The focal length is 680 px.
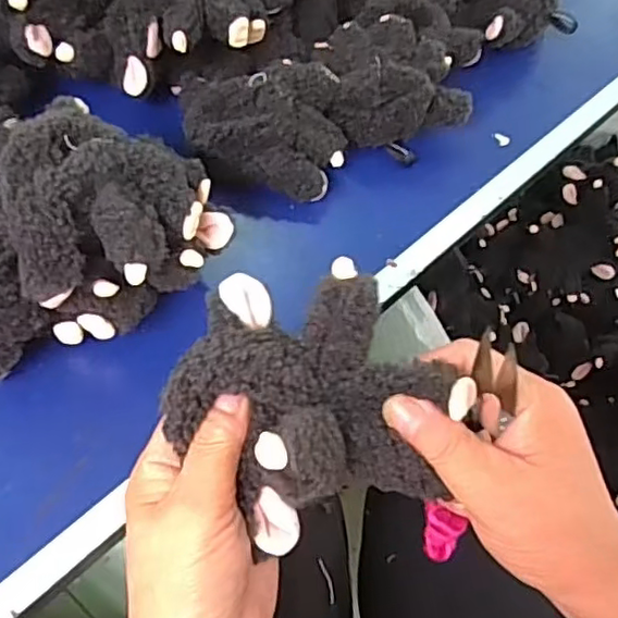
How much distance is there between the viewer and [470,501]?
0.285 meters

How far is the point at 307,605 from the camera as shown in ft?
1.416

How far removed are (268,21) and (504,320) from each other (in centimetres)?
62.4

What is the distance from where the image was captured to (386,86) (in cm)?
52.1

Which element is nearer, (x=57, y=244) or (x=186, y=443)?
(x=186, y=443)

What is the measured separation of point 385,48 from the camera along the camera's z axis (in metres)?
0.524

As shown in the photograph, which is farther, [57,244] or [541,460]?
[57,244]

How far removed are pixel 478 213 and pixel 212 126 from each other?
211mm

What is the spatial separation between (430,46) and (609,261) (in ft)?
1.932

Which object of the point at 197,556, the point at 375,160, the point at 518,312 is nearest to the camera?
the point at 197,556

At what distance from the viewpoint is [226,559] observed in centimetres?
27.4

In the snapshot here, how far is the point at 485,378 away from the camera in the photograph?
296mm

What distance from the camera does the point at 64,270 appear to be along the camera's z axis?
0.371 metres

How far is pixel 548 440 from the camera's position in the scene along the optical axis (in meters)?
0.287

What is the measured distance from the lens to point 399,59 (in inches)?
20.54

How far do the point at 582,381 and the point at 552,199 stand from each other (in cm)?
29.6

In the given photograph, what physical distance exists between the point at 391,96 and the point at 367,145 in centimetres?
4.1

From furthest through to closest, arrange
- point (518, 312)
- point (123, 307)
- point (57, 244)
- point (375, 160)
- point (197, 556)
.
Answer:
point (518, 312) → point (375, 160) → point (123, 307) → point (57, 244) → point (197, 556)

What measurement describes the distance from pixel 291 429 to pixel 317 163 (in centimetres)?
29.9

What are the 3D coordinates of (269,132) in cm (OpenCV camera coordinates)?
(-2.9, -12.8, 49.7)

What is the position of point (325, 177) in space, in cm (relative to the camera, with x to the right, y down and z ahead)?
(1.3, -9.8, 51.3)

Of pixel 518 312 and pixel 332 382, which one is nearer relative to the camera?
pixel 332 382

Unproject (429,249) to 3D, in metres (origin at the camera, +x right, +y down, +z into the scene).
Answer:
(0.088, -0.043, 0.500)
